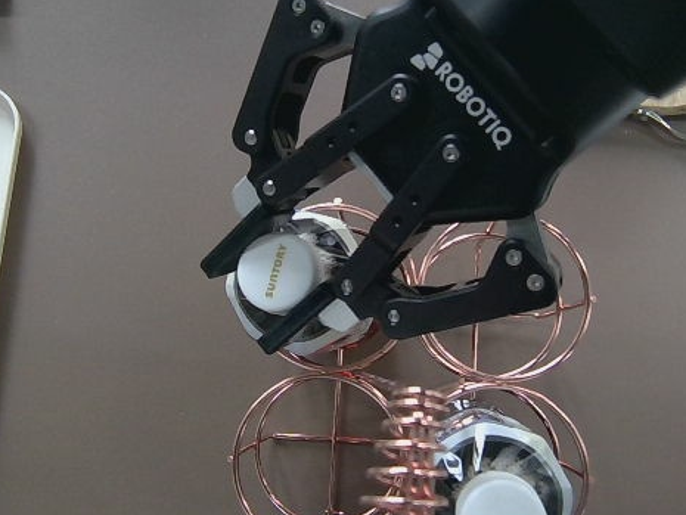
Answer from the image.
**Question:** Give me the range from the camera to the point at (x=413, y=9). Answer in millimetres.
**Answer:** Roughly 211 mm

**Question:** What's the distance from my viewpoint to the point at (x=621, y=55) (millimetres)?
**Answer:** Roughly 179 mm

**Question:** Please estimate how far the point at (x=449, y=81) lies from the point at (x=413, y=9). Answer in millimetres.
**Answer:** Roughly 25 mm

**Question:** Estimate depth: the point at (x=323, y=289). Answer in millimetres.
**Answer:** Roughly 253 mm

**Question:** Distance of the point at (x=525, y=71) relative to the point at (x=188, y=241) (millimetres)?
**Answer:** Roughly 323 mm

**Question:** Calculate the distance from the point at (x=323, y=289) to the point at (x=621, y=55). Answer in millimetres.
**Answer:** Roughly 127 mm

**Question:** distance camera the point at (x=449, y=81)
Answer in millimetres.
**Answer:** Roughly 213 mm

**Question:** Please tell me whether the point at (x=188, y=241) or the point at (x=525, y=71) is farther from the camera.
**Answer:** The point at (x=188, y=241)

